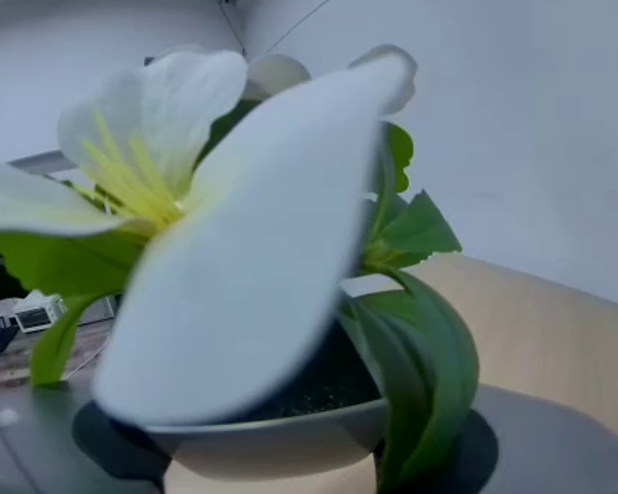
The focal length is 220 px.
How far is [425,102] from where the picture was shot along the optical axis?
75.5 centimetres

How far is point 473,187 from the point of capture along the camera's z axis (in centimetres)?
70.7

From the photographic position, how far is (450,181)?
766 millimetres

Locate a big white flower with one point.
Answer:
(230,222)

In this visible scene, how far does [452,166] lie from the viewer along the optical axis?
749mm

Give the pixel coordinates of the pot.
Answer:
[277,435]

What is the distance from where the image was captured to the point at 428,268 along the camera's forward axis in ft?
2.127

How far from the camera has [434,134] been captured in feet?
2.524

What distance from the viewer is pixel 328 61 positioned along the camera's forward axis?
1042 mm

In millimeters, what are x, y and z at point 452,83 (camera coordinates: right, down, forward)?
(536, -589, 653)

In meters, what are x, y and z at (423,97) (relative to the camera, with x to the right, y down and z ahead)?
(0.461, -0.581, 0.758)

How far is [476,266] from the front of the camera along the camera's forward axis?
66.0 cm
